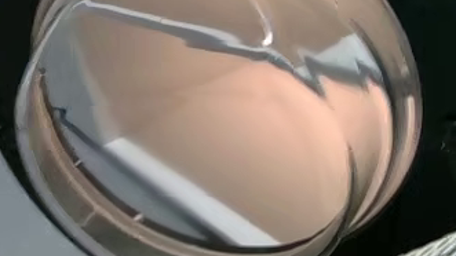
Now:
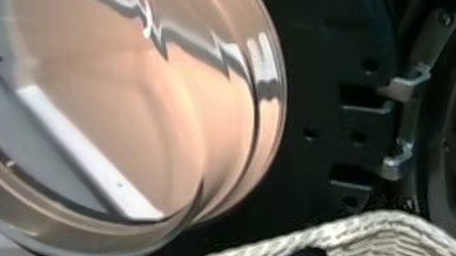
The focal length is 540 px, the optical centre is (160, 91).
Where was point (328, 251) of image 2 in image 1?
out of view
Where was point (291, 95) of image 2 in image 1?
[424, 79]
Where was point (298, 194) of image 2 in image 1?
[451, 187]
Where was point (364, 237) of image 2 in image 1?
out of view
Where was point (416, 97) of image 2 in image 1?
out of view
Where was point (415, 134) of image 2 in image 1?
out of view
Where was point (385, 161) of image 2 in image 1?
out of view
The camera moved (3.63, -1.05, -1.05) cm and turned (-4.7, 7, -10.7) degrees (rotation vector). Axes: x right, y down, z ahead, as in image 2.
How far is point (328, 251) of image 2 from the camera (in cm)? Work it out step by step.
Same point in image 1: out of view, so can't triangulate
Depth ~ 36.4 cm
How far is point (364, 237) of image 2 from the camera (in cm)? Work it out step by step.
Same point in image 1: out of view, so can't triangulate
Depth ~ 37.1 cm
